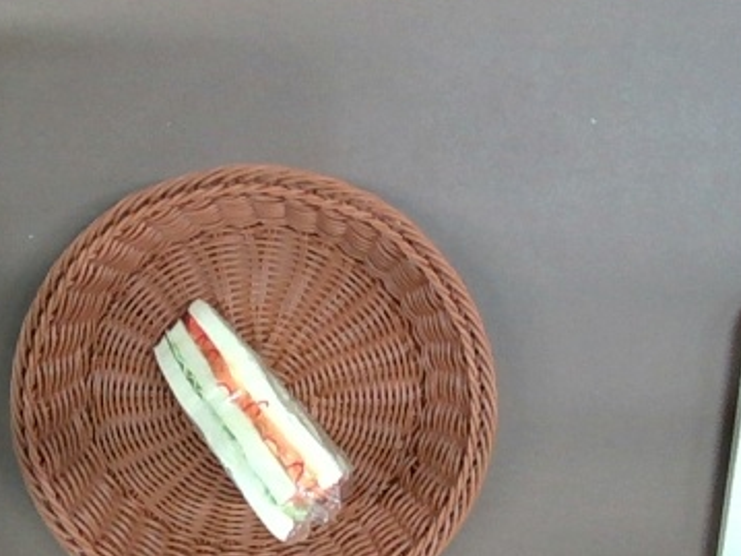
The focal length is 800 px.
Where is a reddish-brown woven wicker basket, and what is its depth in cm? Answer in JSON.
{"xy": [316, 269], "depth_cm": 51.4}
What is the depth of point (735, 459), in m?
0.544
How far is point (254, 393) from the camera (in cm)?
45.1
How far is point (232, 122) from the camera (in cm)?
51.3
